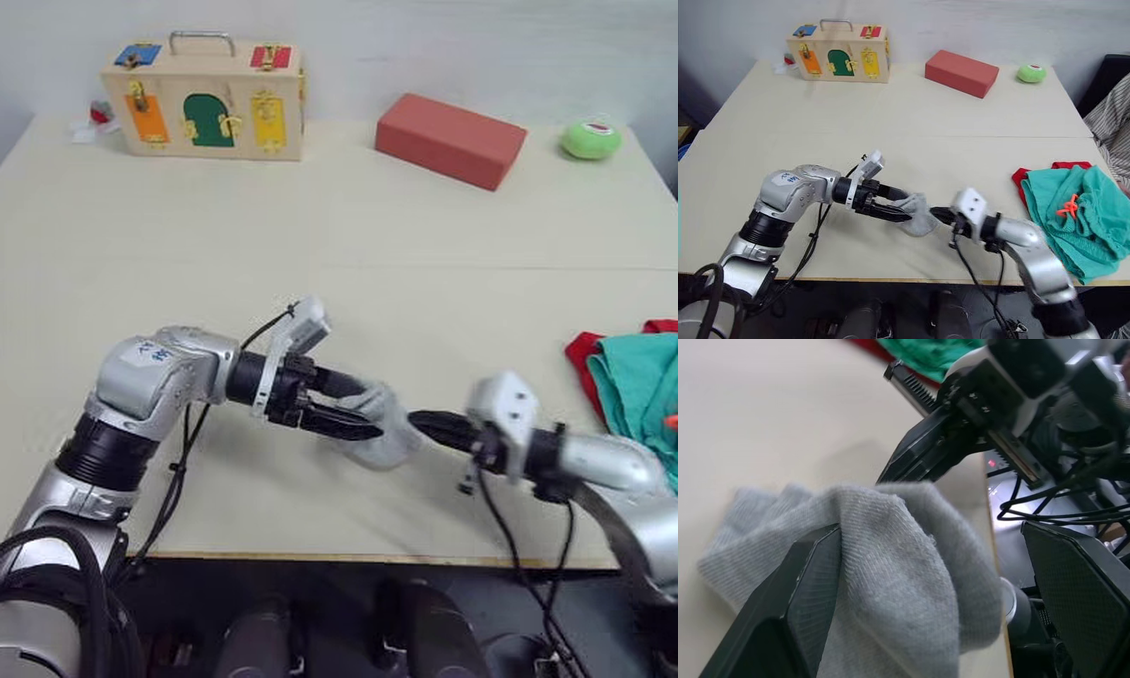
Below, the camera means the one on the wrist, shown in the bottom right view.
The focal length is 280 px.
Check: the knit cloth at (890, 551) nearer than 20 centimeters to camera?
Yes.

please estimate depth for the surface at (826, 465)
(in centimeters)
I'd estimate 17.6 centimeters.

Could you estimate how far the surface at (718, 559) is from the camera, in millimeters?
Looks like 103 millimeters.

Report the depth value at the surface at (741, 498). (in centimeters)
Maybe 13.3 centimeters.

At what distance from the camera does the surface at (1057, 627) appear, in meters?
The depth is 0.079 meters.

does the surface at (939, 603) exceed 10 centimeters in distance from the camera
No.

